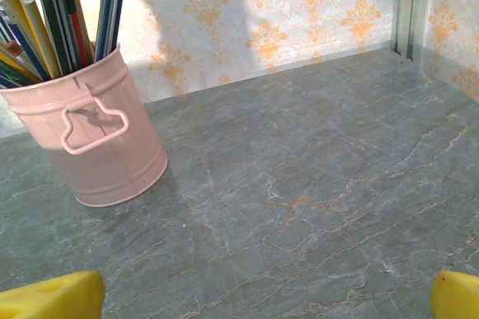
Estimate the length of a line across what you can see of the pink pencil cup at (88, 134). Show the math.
Actual span ≈ 8.2 cm
Endpoints: (47, 152), (144, 110)
Apparent span = √((144 - 47)² + (152 - 110)²) = 106 px
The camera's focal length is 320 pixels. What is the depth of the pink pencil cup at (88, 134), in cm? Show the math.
Depth = focal length · actual span / apparent span = 320 · 8.2 / 106 = 24.8 cm
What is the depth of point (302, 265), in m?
0.20
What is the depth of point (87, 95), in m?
0.23
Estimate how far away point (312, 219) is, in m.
0.23
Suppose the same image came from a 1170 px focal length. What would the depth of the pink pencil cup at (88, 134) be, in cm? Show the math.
Depth = focal length · actual span / apparent span = 1170 · 8.2 / 106 = 90.5 cm
